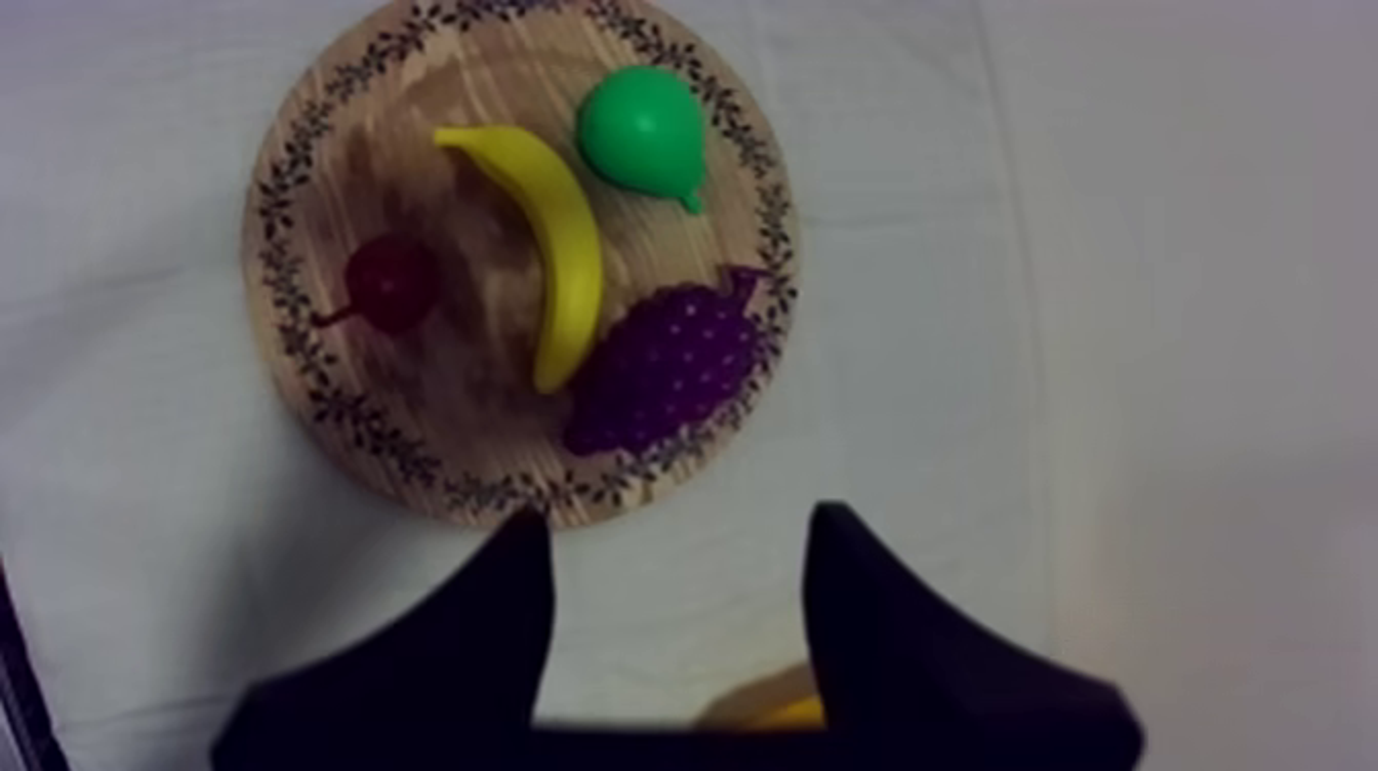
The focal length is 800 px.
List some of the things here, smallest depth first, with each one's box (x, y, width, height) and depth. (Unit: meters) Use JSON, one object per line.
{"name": "red toy cherry", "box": [312, 234, 129, 100], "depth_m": 0.342}
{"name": "green toy fruit", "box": [576, 66, 129, 147], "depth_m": 0.381}
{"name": "yellow toy banana", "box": [435, 125, 168, 269], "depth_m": 0.381}
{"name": "round wooden plate", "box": [242, 0, 556, 527], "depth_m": 0.388}
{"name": "purple toy grapes", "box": [564, 267, 199, 188], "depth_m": 0.390}

